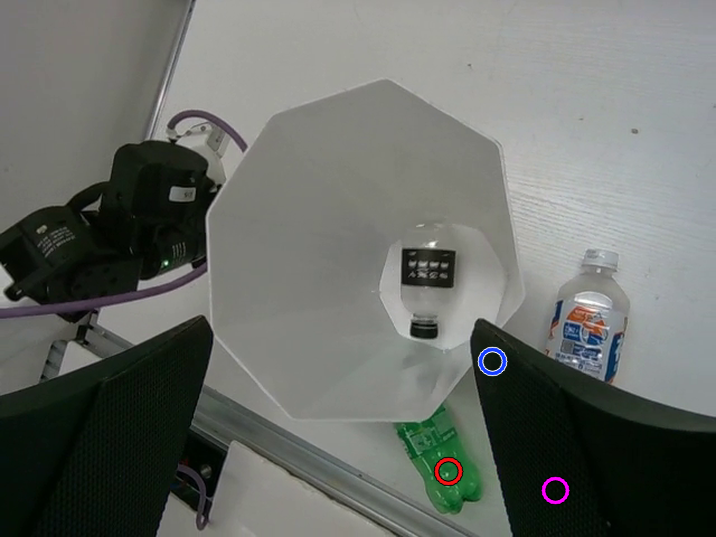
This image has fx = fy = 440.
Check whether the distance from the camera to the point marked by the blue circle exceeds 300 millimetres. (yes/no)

No

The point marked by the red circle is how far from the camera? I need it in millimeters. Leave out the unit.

466

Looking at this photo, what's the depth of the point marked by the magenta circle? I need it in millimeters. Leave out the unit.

84

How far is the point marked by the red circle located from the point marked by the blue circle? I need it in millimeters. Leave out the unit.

394

